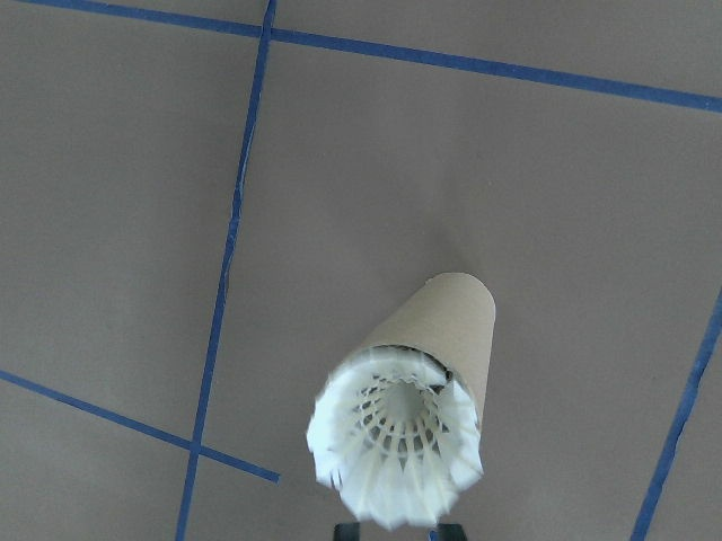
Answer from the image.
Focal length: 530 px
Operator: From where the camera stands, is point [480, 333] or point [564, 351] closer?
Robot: point [480, 333]
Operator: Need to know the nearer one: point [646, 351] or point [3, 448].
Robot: point [646, 351]
